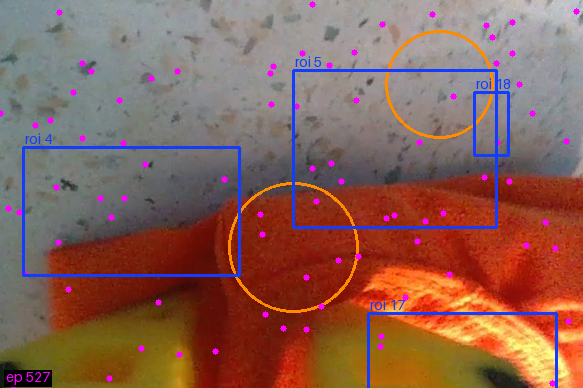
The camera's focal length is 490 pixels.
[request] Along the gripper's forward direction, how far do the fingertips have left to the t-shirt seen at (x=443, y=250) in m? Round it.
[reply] That'd be 0.01 metres.
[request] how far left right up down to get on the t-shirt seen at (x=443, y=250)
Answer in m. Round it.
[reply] It needs 0.04 metres right and 0.01 metres up.
